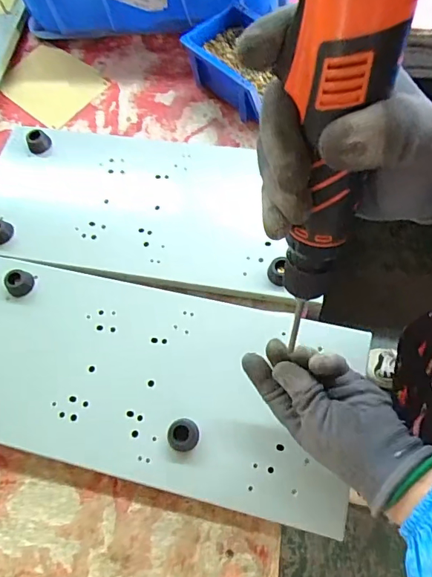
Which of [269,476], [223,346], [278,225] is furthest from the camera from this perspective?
[223,346]

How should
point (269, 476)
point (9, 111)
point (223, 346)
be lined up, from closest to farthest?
point (269, 476), point (223, 346), point (9, 111)

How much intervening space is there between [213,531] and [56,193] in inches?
16.97

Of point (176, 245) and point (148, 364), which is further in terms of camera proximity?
point (176, 245)

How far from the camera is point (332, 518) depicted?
1.357ft

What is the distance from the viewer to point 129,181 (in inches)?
22.93

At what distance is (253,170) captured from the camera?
57.6 cm

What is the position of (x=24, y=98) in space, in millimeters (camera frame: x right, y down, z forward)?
(-283, -280, 687)

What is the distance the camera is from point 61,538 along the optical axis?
1.470 ft

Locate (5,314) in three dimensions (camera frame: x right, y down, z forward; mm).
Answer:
(-237, 29, 521)

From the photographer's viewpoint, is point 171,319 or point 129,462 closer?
point 129,462

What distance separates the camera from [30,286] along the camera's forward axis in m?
0.535

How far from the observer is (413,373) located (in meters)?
0.782

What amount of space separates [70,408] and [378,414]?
0.988ft

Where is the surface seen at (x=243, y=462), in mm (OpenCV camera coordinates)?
(26, 167, 439)

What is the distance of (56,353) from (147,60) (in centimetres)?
46.0

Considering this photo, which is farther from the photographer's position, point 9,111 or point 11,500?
point 9,111

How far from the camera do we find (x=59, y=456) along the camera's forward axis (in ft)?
1.504

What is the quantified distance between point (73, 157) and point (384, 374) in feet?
3.097

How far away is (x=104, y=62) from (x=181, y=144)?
213 millimetres

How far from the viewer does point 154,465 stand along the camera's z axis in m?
0.446

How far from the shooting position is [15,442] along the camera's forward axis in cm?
46.6

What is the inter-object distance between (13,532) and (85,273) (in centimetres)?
27.6
